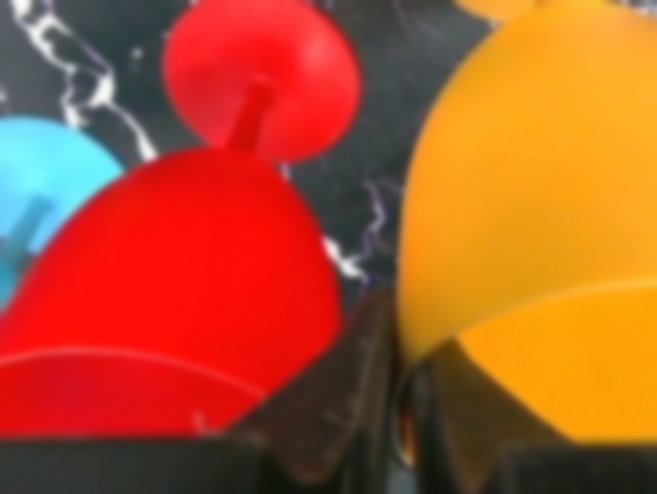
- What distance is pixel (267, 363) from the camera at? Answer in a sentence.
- The camera is separated from pixel (267, 363) by 5.9 inches.
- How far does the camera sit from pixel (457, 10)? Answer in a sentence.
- Measured from the camera, pixel (457, 10) is 10.2 inches away.
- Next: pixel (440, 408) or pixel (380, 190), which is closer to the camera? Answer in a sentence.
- Pixel (440, 408) and pixel (380, 190) differ in depth, and the closer of them is pixel (440, 408).
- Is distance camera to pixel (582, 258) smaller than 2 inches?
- No
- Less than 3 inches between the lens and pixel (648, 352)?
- No
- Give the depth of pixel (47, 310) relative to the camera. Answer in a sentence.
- The distance between the camera and pixel (47, 310) comes out to 5.8 inches.
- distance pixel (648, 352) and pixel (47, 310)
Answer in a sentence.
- distance from pixel (648, 352) to pixel (47, 310) is roughly 4.9 inches
